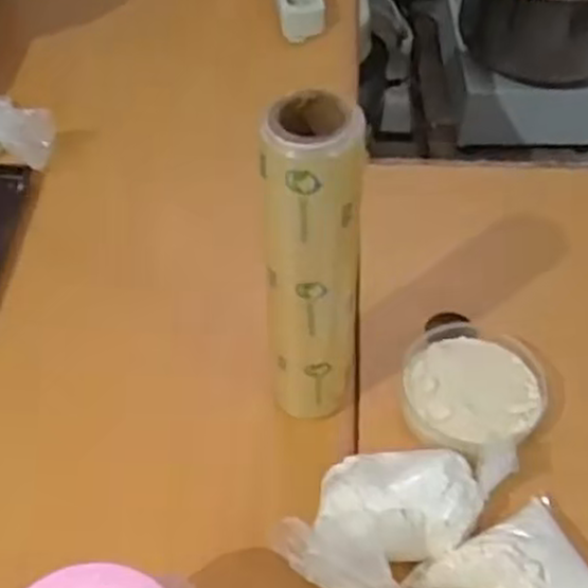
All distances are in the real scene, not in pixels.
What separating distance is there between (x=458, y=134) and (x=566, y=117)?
23.1cm

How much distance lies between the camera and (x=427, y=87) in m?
1.99

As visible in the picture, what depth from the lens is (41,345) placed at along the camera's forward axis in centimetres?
78.0

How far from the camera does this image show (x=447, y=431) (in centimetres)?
66.5

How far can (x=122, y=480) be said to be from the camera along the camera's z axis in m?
0.70

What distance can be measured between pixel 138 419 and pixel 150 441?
2.7 centimetres

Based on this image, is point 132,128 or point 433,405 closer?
point 433,405

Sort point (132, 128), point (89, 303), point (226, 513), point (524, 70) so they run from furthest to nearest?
point (524, 70) > point (132, 128) > point (89, 303) > point (226, 513)

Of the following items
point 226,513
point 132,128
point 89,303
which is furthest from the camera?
point 132,128

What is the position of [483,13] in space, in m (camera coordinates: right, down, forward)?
(0.384, -0.570, 1.687)

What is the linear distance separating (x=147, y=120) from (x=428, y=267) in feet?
1.20

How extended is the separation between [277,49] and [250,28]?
0.180ft

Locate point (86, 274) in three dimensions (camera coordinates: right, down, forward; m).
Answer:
(-0.213, -0.020, 0.825)

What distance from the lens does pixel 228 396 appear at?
0.73 metres

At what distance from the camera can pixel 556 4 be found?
5.293ft

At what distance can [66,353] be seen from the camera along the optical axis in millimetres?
774

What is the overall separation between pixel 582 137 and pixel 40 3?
119.2cm

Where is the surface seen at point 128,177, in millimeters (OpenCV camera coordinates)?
(-182, -128, 892)

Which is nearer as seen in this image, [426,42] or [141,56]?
[141,56]

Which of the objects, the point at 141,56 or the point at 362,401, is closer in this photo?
the point at 362,401

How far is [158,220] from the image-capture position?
0.86 meters

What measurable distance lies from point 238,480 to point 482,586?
21.2 centimetres

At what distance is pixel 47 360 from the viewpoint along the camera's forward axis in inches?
30.35
